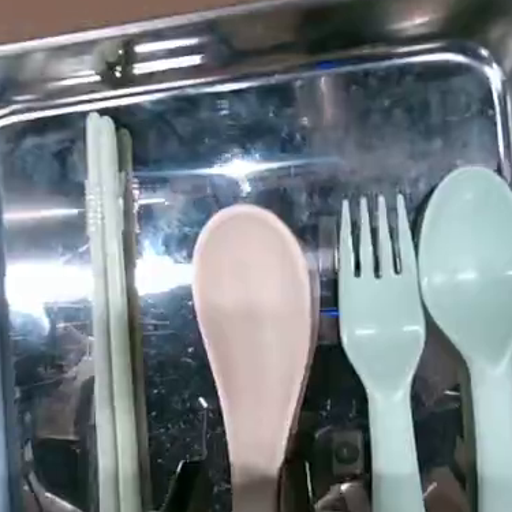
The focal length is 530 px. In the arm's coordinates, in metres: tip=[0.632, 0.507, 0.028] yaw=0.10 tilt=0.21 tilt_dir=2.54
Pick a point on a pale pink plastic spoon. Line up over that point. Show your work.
Pale pink plastic spoon: at (254, 331)
Spot straight below the gripper: (247, 483)
Gap right in the picture ≈ 0.004 m
Gap up in the picture ≈ 0.045 m
Picture right, in the arm's axes = (cos(yaw), sin(yaw)) = (cos(0.10), sin(0.10)) = (0.995, 0.100)
Picture up, in the arm's axes = (-sin(yaw), cos(yaw)) = (-0.100, 0.995)
Move = gap right × picture right + gap up × picture up = 0.004 × (0.995, 0.100) + 0.045 × (-0.100, 0.995) = (-0.001, 0.045) m
Target = tip + move = (0.632, 0.507) + (-0.001, 0.045) = (0.631, 0.552) m
Length of the move = √((-0.001)² + 0.045²) = 0.045 m
Lined up to begin with (within 0.02 m)? 0.045 ≥ 0.02, so no
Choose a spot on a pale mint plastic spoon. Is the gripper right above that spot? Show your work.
Pale mint plastic spoon: at (481, 310)
Spot straight below the gripper: (247, 483)
Gap right in the picture ≈ 0.067 m
Gap up in the picture ≈ 0.051 m
Picture right, in the arm's axes = (cos(yaw), sin(yaw)) = (cos(0.10), sin(0.10)) = (0.995, 0.100)
Picture up, in the arm's axes = (-sin(yaw), cos(yaw)) = (-0.100, 0.995)
Move = gap right × picture right + gap up × picture up = 0.067 × (0.995, 0.100) + 0.051 × (-0.100, 0.995) = (0.062, 0.057) m
Target = tip + move = (0.632, 0.507) + (0.062, 0.057) = (0.694, 0.564) m
Length of the move = √(0.062² + 0.057²) = 0.084 m
Lined up (within 0.02 m)? 0.084 ≥ 0.02, so no
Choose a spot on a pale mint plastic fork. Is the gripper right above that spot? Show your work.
Pale mint plastic fork: at (380, 331)
Spot straight below the gripper: (247, 483)
Gap right in the picture ≈ 0.039 m
Gap up in the picture ≈ 0.044 m
Picture right, in the arm's axes = (cos(yaw), sin(yaw)) = (cos(0.10), sin(0.10)) = (0.995, 0.100)
Picture up, in the arm's axes = (-sin(yaw), cos(yaw)) = (-0.100, 0.995)
Move = gap right × picture right + gap up × picture up = 0.039 × (0.995, 0.100) + 0.044 × (-0.100, 0.995) = (0.034, 0.048) m
Target = tip + move = (0.632, 0.507) + (0.034, 0.048) = (0.666, 0.555) m
Length of the move = √(0.034² + 0.048²) = 0.059 m
Lined up (within 0.02 m)? 0.059 ≥ 0.02, so no
